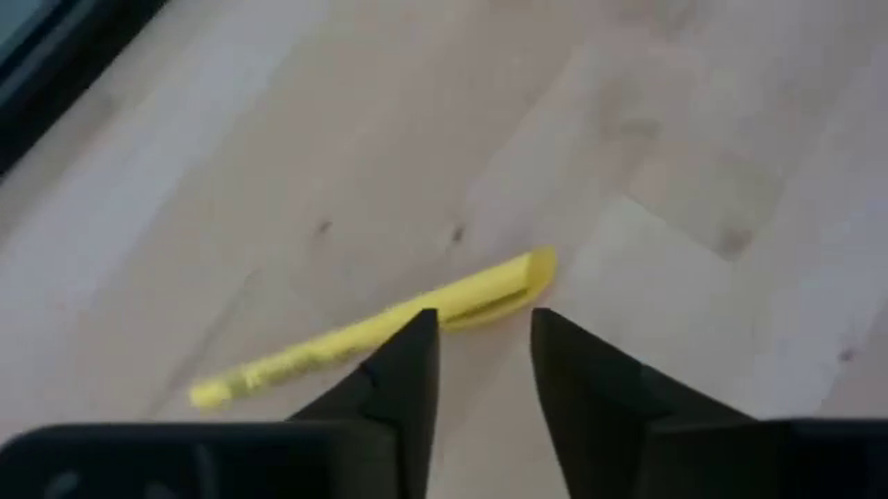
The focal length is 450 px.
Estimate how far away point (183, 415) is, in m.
0.16
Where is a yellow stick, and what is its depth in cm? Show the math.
Position in the image: (476, 300)
Edges: (203, 408), (554, 269)
Apparent span = sqrt((554 - 203)^2 + (408 - 269)^2) = 378 px
True span: about 13.6 cm
Depth = focal length * true span / apparent span = 450 * 13.6 / 378 = 16.2 cm
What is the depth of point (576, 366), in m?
0.08
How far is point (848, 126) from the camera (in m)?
0.17
